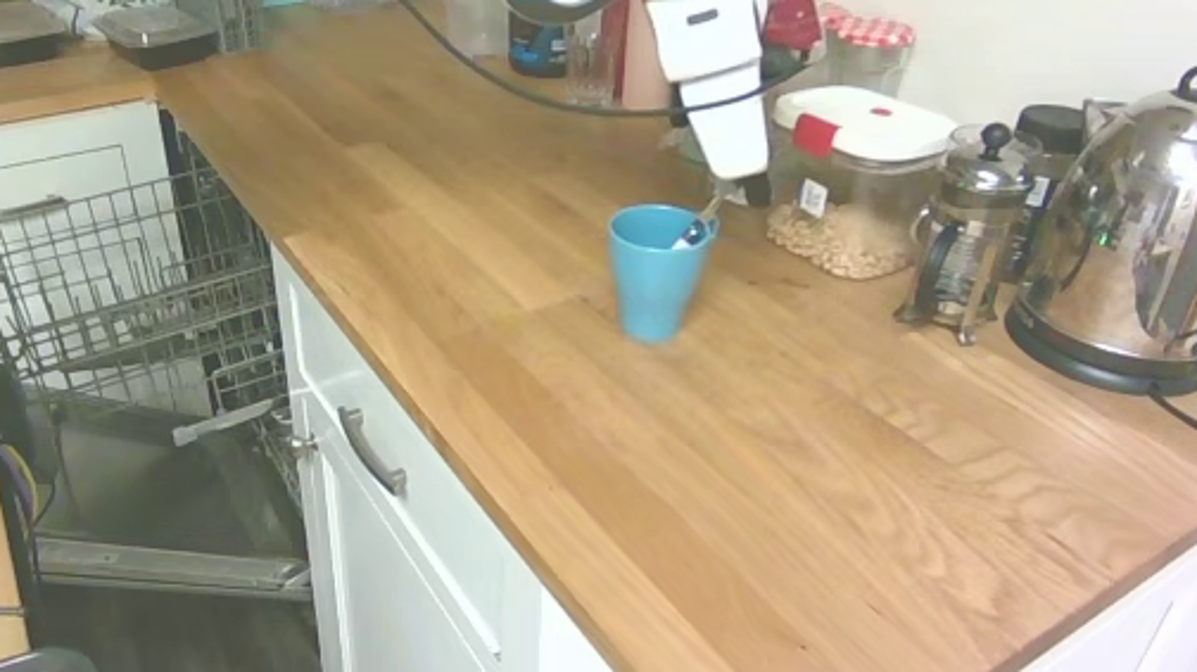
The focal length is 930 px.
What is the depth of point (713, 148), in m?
0.63
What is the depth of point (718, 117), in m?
0.61
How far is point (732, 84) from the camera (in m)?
0.60
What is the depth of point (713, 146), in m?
0.63
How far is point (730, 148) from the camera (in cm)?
62.4
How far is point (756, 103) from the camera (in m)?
0.60
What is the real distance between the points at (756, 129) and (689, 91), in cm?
5.0
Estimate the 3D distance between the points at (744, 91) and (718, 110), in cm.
2.0
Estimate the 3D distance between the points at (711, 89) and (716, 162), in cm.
5.2
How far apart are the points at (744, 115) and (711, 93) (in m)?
0.03
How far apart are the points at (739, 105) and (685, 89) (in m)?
0.04
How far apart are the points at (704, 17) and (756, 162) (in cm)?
10.2
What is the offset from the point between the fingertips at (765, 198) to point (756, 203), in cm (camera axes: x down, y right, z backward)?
0.4, -1.0, 0.6
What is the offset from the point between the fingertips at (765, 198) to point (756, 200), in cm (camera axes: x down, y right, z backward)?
0.2, -1.0, 0.8
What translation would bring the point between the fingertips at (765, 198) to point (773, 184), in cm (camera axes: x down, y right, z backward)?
-1.0, -0.2, 2.5
